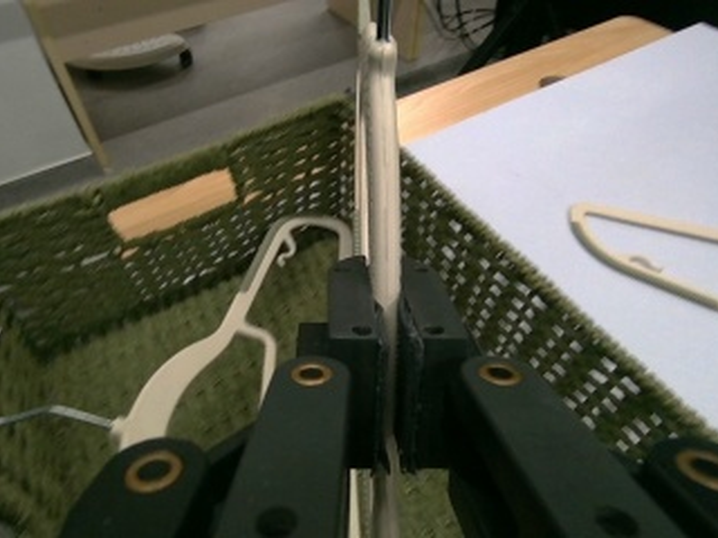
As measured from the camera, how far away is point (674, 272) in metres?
0.40

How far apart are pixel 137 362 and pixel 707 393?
382 mm

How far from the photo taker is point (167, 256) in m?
0.33

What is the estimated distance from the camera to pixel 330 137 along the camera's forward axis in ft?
1.14

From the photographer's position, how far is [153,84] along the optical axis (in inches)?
65.97

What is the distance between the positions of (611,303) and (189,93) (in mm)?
1611

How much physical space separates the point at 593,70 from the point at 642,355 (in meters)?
0.40

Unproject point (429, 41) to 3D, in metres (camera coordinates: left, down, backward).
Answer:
(-0.270, -0.881, -1.898)

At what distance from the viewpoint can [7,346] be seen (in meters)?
0.27

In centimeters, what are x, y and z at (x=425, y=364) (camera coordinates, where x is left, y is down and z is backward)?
(-1.0, 1.5, -7.8)

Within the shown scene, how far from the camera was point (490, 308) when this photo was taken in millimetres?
276

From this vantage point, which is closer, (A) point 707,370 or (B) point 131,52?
(A) point 707,370

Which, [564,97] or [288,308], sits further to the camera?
[564,97]

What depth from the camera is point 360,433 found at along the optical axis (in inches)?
3.21

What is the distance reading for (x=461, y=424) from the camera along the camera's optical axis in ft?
0.24

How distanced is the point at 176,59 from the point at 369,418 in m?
2.01

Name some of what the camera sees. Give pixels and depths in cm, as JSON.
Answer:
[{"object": "basket", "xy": [54, 279], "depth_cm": 29.4}]

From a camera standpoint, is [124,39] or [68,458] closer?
[68,458]
